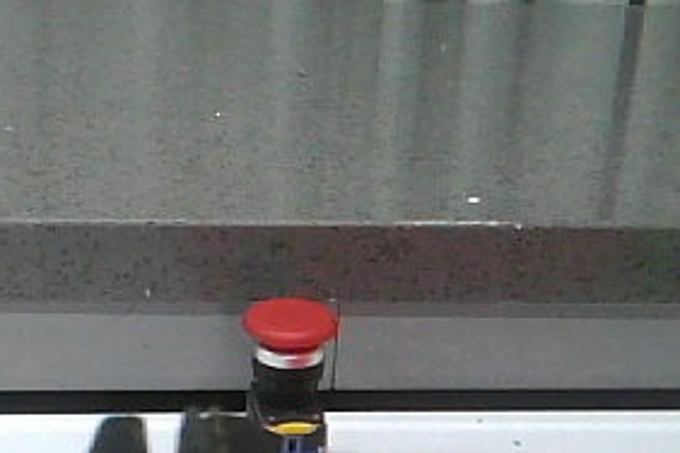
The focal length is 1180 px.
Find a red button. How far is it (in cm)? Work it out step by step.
Position in the image: (290, 321)
Opposite edges: (244, 325), (336, 325)
Span in the image = 336 − 244 = 92 px
Physical span ≈ 3.6 cm
Depth = focal length × physical span / span in the image = 1180 × 3.6 / 92 = 46.2 cm
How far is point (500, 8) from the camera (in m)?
1.03
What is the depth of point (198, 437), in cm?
11.6
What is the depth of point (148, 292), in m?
0.53
